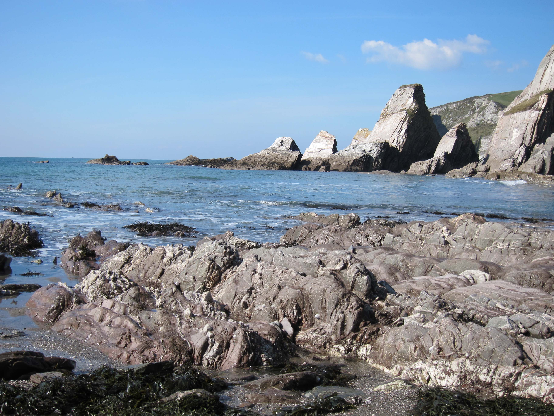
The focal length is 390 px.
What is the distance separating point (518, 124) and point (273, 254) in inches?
2489

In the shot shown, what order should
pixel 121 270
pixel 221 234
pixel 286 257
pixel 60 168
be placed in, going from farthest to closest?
pixel 60 168 > pixel 221 234 > pixel 121 270 > pixel 286 257

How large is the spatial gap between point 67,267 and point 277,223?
27.3 ft

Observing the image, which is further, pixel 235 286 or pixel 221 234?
pixel 221 234

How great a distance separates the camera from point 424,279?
6.46 meters

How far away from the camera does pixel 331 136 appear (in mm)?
76688

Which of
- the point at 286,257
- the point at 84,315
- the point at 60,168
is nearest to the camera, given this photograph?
the point at 84,315

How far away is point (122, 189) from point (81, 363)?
25.7m

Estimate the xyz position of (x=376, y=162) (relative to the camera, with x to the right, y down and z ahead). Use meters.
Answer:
(17.85, -8.11, 70.25)

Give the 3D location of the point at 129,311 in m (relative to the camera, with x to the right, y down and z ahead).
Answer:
(-1.83, 1.28, 4.86)

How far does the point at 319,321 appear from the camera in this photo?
4934mm

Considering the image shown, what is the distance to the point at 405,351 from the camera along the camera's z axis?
4.23m

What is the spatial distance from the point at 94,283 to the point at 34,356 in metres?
1.99

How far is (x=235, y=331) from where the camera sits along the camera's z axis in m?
4.38

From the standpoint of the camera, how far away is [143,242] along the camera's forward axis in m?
10.6

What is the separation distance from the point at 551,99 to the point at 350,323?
69210 mm

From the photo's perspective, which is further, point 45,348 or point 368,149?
point 368,149

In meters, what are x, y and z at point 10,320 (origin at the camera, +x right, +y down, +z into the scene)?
(-3.48, 1.47, 5.11)

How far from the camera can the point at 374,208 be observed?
68.7ft

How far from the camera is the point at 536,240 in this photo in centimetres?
891

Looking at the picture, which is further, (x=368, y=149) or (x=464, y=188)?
(x=368, y=149)

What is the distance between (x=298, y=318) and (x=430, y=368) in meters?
1.71

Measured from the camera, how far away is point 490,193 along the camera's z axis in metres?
31.5
